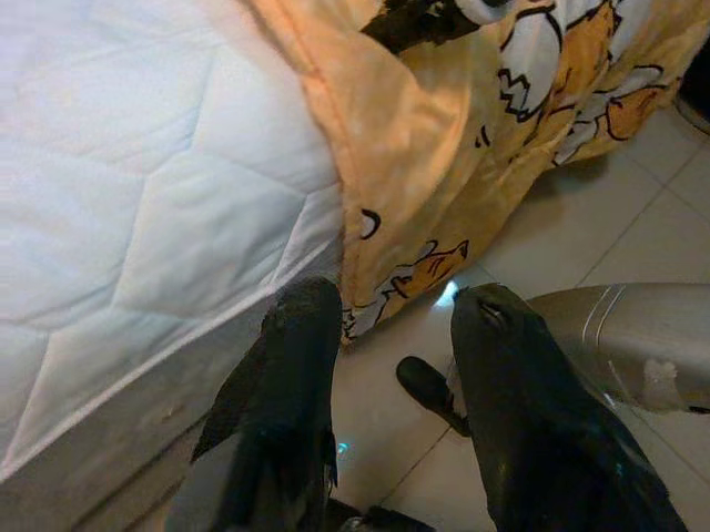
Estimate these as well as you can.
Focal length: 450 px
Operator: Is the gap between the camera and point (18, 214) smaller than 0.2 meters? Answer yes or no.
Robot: No.
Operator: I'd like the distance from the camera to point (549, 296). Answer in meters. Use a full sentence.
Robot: The camera is separated from point (549, 296) by 0.432 meters.
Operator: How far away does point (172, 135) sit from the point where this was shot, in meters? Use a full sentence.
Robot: Measured from the camera, point (172, 135) is 0.298 meters away.
